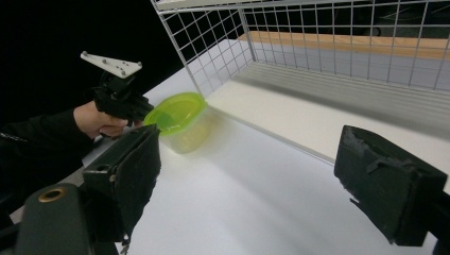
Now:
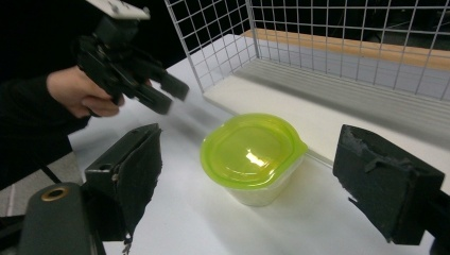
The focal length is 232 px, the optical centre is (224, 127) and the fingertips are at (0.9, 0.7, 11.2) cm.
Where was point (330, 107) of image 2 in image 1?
[327, 105]
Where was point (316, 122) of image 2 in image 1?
[314, 121]
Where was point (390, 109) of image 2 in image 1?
[384, 103]
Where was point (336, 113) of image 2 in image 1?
[333, 110]
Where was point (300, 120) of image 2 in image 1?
[299, 120]
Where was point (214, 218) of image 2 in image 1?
[220, 218]
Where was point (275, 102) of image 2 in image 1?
[274, 103]
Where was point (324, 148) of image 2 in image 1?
[323, 145]
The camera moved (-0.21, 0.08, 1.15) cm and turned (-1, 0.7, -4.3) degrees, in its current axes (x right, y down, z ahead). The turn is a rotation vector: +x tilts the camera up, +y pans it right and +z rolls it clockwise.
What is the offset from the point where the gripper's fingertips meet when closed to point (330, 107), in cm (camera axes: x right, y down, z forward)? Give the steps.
Same point in image 1: (327, 105)
Lens distortion: small
Without the rotation = (327, 105) rotated by (1, -0.7, 4.3) degrees = (325, 109)
Disparity in x = 325 - 330 = -5 px, too small to triangulate
Depth by eye ≈ 32.2 cm
Right of the camera = (x - centre x) * depth / focal length = (330 - 224) * 32.2 / 232 = 14.7 cm
Down from the camera = (y - centre y) * depth / focal length = (107 - 127) * 32.2 / 232 = -2.8 cm
From the fingertips = (right, down, depth) - fingertips = (14.7, -2.8, 32.2) - (0.9, 0.7, 11.2) = (13.8, -3.5, 21.0) cm
Would closing now pinch that exact spot? no
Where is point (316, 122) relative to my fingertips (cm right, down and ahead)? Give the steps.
Same point in image 1: (314, 121)
Lens distortion: small
Without the rotation = (314, 121) rotated by (1, -0.7, 4.3) degrees = (311, 124)
Disparity in x = 311 - 316 = -5 px, too small to triangulate
Depth by eye ≈ 30.8 cm
Right of the camera = (x - centre x) * depth / focal length = (316 - 224) * 30.8 / 232 = 12.2 cm
Down from the camera = (y - centre y) * depth / focal length = (122 - 127) * 30.8 / 232 = -0.7 cm
From the fingertips = (right, down, depth) - fingertips = (12.2, -0.7, 30.8) - (0.9, 0.7, 11.2) = (11.3, -1.4, 19.6) cm
Would closing now pinch that exact spot? no
